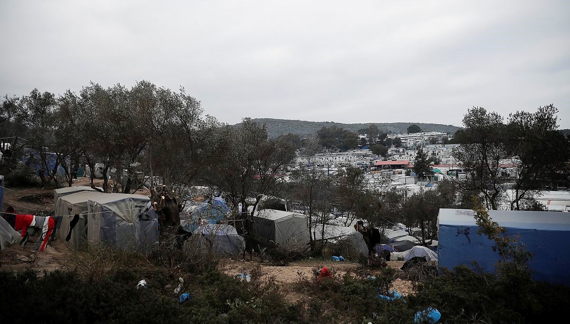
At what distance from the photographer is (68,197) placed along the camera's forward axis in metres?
12.4

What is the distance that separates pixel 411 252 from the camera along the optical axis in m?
16.2

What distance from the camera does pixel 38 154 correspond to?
22.5 m

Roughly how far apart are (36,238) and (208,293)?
7.87m

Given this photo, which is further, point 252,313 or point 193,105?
point 193,105

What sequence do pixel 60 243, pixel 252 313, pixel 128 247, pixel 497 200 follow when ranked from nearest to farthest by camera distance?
pixel 252 313 < pixel 128 247 < pixel 60 243 < pixel 497 200

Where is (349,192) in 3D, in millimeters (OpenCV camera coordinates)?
(3816, 1789, 21547)

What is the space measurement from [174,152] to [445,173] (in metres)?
56.1

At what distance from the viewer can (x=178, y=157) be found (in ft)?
47.0

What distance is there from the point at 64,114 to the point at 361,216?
15892 mm

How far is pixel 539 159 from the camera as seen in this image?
14445 millimetres

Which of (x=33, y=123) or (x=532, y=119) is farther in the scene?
(x=33, y=123)

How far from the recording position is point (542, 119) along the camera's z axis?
1498 centimetres

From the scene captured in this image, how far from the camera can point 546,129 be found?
14.8 metres

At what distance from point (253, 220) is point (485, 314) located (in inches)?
436

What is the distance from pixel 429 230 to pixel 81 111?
25.5 metres

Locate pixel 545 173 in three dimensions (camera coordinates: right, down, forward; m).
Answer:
(10.67, 0.46, 14.88)

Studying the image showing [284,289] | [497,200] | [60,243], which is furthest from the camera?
[497,200]

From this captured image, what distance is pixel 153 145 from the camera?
14.3 meters

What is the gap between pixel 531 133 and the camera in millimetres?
14641

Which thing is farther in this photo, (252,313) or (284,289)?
(284,289)

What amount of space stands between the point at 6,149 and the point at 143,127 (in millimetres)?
17636

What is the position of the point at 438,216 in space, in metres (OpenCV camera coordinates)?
(4.33, 1.53, 10.24)
